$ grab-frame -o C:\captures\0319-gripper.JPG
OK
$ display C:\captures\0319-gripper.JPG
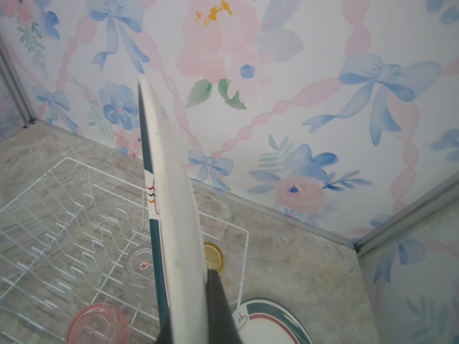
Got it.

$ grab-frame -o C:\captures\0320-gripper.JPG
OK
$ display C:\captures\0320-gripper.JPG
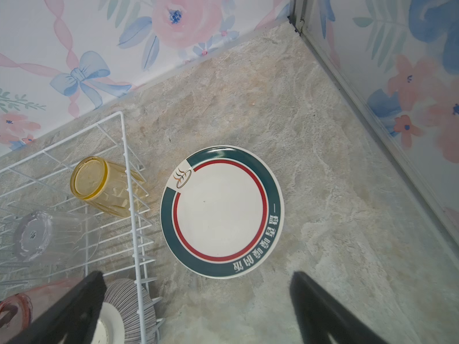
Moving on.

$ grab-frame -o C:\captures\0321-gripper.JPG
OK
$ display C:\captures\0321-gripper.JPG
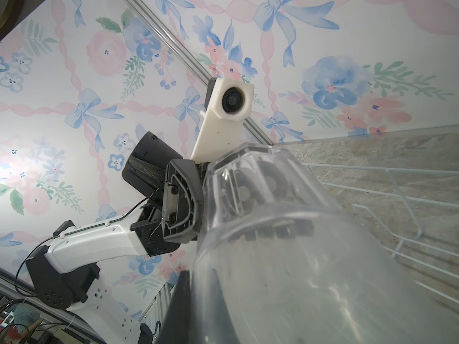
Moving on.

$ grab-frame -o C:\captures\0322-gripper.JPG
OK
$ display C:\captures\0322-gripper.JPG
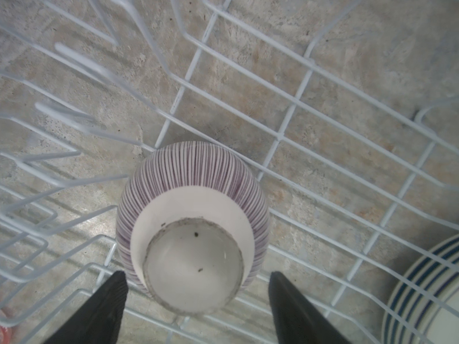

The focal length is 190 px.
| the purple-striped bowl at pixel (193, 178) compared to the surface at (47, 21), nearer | The purple-striped bowl at pixel (193, 178). |
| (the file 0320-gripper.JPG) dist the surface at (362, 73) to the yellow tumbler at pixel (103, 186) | 458 millimeters. |
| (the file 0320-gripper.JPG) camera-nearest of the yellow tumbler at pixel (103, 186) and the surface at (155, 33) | The yellow tumbler at pixel (103, 186). |
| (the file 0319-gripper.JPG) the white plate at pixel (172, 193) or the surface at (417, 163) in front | The white plate at pixel (172, 193). |
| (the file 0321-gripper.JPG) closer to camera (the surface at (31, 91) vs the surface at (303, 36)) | The surface at (303, 36). |
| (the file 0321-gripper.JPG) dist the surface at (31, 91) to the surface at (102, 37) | 299 millimeters. |
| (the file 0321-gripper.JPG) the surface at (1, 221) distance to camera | 533 millimeters. |
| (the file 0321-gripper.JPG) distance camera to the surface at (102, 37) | 631 millimeters. |
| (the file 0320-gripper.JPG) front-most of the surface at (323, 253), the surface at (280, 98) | The surface at (323, 253). |
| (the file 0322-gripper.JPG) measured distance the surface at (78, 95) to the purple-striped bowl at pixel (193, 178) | 129 millimeters. |
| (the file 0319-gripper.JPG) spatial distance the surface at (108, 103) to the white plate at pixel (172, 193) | 602 millimeters. |
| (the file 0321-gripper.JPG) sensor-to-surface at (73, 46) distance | 589 millimeters. |
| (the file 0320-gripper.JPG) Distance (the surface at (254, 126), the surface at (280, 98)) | 68 millimeters. |
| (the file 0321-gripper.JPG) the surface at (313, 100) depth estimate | 589 millimeters. |
